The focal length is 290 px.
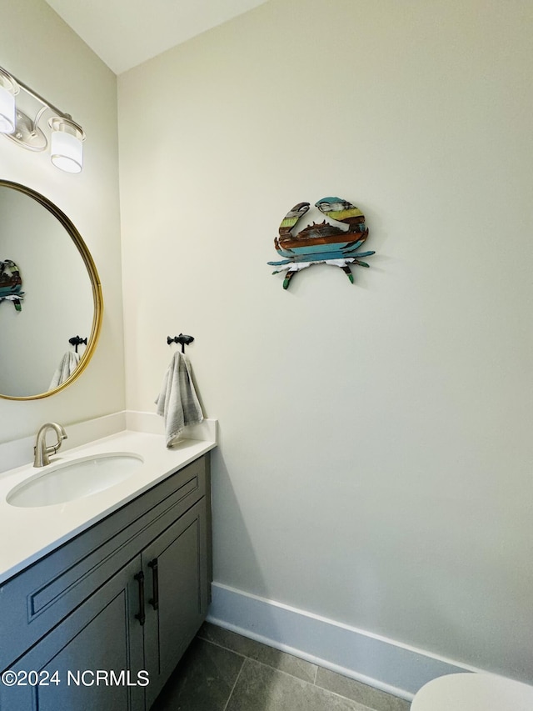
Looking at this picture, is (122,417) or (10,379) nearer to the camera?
(10,379)

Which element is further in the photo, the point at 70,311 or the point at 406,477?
the point at 70,311

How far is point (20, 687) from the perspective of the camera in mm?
643

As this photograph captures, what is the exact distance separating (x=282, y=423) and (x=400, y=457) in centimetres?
47

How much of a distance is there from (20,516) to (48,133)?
142 centimetres

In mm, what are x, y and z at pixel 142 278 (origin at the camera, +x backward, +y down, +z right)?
(-1498, -392, -632)

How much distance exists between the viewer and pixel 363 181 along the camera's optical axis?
3.58 feet

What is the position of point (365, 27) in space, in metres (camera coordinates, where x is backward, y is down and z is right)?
(-1.07, -1.20, 0.36)

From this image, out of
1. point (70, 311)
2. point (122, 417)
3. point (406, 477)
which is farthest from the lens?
point (122, 417)

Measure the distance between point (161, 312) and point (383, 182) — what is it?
1107mm

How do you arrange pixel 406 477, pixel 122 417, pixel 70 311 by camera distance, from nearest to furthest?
pixel 406 477
pixel 70 311
pixel 122 417

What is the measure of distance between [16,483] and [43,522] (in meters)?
0.35

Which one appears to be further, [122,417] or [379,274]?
[122,417]

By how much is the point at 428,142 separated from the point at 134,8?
4.40 feet

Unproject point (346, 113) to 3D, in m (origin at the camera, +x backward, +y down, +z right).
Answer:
(-1.11, -0.91, 0.30)

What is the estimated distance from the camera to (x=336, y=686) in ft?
3.73

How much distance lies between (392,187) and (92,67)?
60.3 inches

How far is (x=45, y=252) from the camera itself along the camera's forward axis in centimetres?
121

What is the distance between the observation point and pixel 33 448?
1141mm

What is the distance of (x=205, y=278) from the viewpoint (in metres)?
1.35

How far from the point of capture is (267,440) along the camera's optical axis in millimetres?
1282

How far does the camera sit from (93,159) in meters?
1.40

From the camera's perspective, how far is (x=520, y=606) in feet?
3.20
